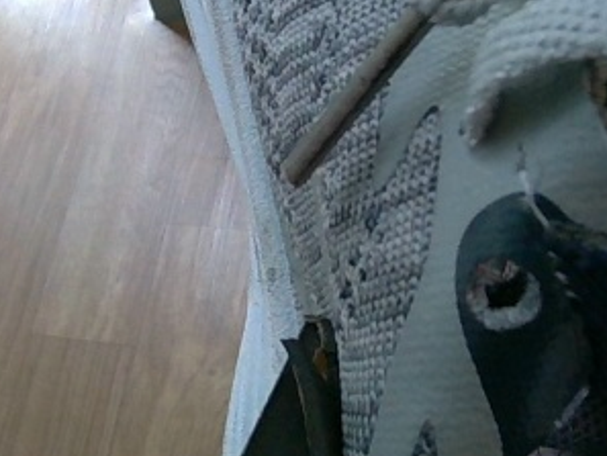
Q1. Q: distance between pixel x=199, y=307 and pixel x=221, y=183? Give it in m. Return JSON.
A1. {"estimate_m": 0.115}

Q2. In three-dimensional space, how far apart are pixel x=432, y=385 and pixel x=462, y=11? Give it in m. Return JSON.
A2. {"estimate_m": 0.031}

Q3. farther from camera: pixel x=221, y=183 or pixel x=462, y=11? Return JSON.
A3. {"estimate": "pixel x=221, y=183"}

